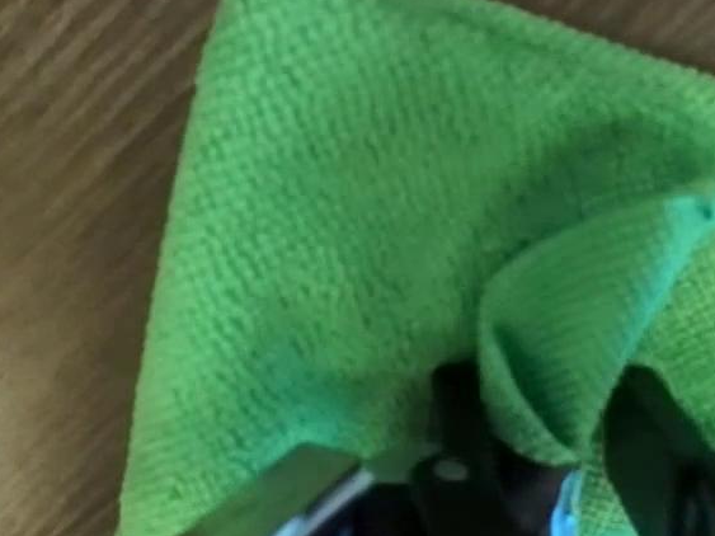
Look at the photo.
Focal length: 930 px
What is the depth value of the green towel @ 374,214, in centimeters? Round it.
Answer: 15 cm
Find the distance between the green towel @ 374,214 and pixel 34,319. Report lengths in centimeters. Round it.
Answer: 6 cm
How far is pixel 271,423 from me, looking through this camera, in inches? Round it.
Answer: 6 in
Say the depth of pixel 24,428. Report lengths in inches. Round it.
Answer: 7 in
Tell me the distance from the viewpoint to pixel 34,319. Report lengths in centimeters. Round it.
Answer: 16 cm
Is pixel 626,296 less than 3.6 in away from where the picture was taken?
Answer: No
